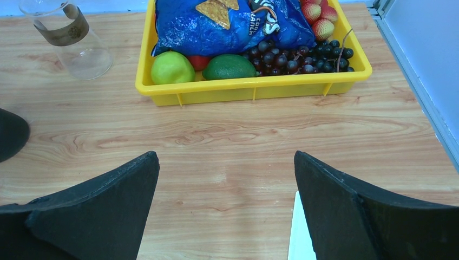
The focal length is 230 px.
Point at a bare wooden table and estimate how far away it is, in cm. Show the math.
Pixel: (216, 130)
Opposite edges: (27, 143), (431, 127)
Size in pixels = √((431 − 27)² + (143 − 127)²) = 404 px
True size ≈ 66.5 cm
Distance = focal length × true size ÷ size in pixels = 230 × 66.5 ÷ 404 = 37.9 cm
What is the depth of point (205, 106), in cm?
40.7
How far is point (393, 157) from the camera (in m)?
0.35
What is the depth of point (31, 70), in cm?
45.8
